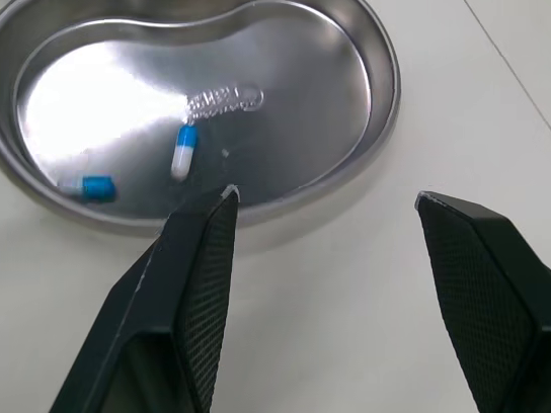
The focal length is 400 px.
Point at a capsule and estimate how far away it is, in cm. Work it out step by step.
Position in the image: (187, 137)
Edge pixels: (177, 180), (190, 126)
Size in the image = √((190 - 177)² + (180 - 126)²) = 56 px
Actual size ≈ 2.4 cm
Depth = focal length · actual size / size in the image = 400 · 2.4 / 56 = 17.1 cm
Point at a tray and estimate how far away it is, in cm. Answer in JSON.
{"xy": [92, 61], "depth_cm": 16.7}
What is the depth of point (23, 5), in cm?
14.7
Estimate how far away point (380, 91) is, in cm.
20.2
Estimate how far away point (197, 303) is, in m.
0.064
